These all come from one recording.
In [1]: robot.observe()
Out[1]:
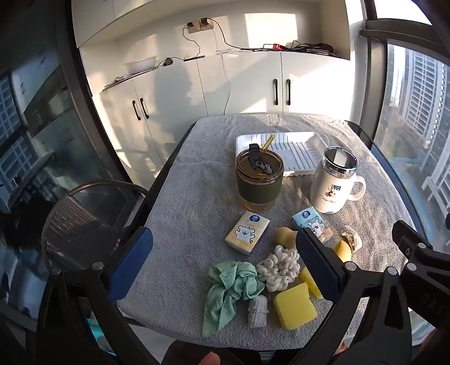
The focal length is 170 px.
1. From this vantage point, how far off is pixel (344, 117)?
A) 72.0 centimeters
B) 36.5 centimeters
A
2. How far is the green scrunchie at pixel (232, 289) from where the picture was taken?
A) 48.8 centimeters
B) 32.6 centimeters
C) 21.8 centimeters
C
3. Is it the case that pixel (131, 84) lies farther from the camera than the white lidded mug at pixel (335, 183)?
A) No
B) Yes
B
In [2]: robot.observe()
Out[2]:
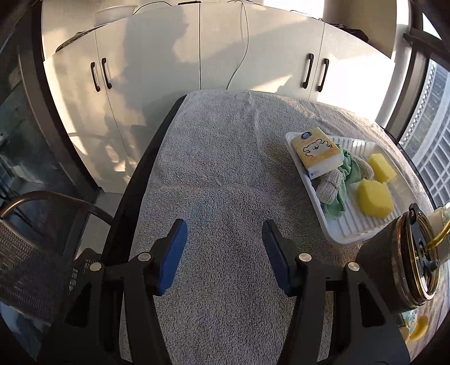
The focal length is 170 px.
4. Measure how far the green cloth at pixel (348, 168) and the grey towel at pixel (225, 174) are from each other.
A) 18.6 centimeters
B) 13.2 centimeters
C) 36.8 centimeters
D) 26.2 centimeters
A
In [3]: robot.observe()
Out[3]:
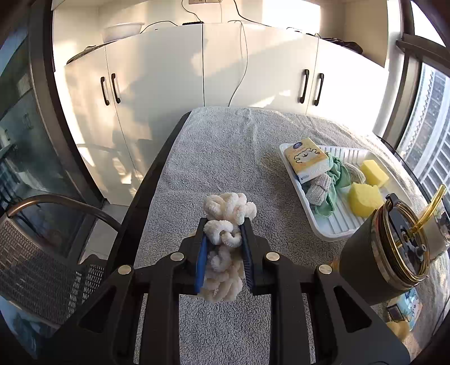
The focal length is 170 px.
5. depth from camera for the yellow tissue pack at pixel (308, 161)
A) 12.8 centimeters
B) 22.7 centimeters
B
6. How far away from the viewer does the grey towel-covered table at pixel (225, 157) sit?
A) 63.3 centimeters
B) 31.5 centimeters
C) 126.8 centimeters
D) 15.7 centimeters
B
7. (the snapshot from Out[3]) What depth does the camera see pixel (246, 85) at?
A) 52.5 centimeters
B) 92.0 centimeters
A
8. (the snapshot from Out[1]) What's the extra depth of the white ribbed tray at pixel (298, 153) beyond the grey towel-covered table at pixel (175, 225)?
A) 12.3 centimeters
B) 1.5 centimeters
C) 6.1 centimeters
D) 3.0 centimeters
A
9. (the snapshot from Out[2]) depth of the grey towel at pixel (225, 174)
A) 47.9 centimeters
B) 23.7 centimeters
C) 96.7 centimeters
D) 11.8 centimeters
B
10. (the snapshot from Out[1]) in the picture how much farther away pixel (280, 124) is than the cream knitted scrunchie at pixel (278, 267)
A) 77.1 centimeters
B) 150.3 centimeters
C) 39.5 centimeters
C
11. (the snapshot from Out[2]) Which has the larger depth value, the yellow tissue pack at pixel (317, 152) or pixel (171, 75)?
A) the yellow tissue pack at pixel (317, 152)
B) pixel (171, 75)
B
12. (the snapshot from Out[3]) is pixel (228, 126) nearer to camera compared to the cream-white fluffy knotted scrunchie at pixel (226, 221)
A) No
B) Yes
A
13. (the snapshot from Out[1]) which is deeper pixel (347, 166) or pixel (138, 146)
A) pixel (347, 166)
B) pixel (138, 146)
B
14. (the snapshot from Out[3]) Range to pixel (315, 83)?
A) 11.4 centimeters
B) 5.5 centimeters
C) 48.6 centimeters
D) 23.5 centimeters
C
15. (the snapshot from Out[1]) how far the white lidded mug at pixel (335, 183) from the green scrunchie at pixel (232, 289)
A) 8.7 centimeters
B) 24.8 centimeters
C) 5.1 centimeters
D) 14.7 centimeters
B
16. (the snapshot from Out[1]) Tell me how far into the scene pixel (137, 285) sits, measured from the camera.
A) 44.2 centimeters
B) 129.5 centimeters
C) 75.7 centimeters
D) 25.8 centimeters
D
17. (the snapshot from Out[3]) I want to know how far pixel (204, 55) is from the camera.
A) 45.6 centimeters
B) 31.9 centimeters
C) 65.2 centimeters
A
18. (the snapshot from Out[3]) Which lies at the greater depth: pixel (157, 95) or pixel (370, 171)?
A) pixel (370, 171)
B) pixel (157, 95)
B
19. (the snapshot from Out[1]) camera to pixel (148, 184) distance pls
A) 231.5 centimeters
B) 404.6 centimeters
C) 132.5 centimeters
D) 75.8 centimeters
C
